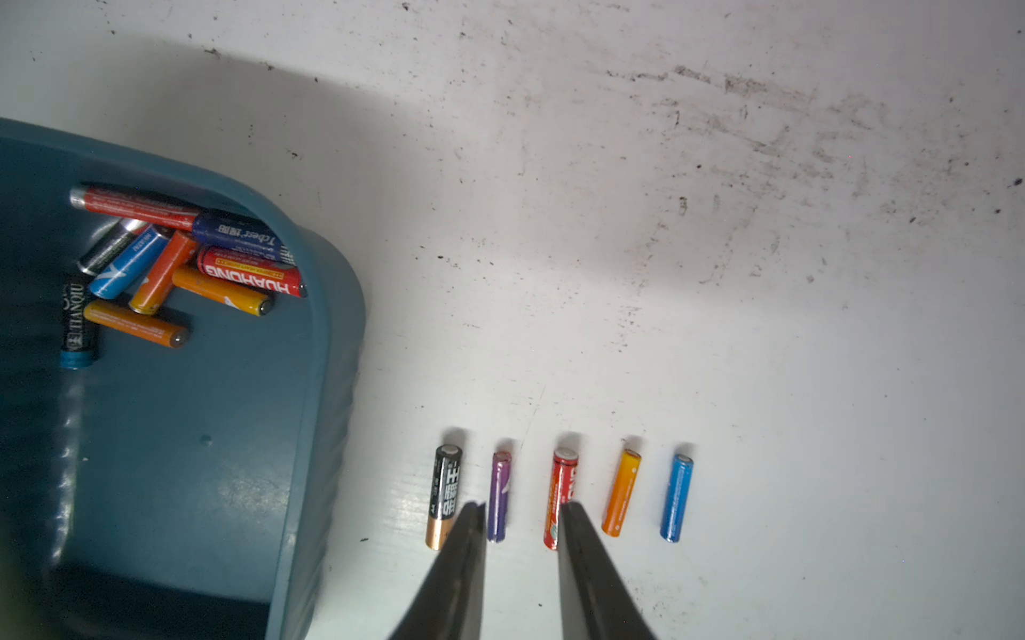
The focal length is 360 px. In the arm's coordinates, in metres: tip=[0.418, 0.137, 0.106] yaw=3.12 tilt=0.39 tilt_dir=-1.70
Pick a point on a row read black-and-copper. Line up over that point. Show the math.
Row read black-and-copper: at (443, 496)
Where the gripper would land: (507, 406)
Error right in the picture ≈ -0.032 m
Error up in the picture ≈ -0.040 m
Picture right, in the arm's axes = (cos(yaw), sin(yaw)) = (cos(3.12), sin(3.12)) = (-1.000, 0.022)
Picture up, in the arm's axes = (-sin(yaw), cos(yaw)) = (-0.022, -1.000)
Move = error right × picture right + error up × picture up = -0.032 × (-1.000, 0.022) + (-0.040) × (-0.022, -1.000) = (0.033, 0.039) m
Goal = tip + move = (0.418, 0.137) + (0.033, 0.039) = (0.451, 0.176) m
Distance to move = √(0.033² + 0.039²) = 0.051 m
Lined up already (within 0.02 m)? 0.051 ≥ 0.02, so no
